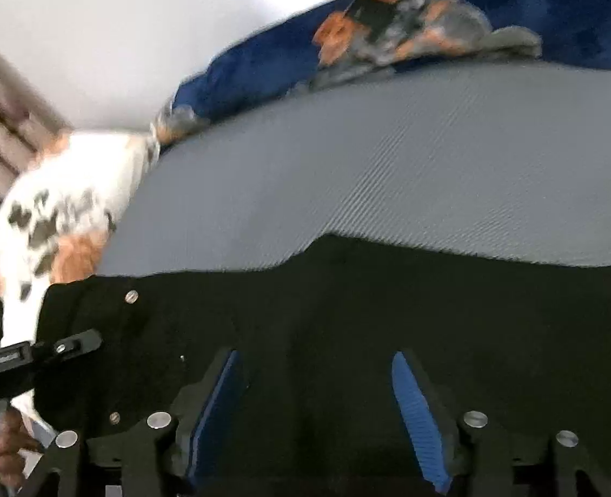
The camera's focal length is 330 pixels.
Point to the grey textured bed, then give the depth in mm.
x=426, y=161, 292 mm

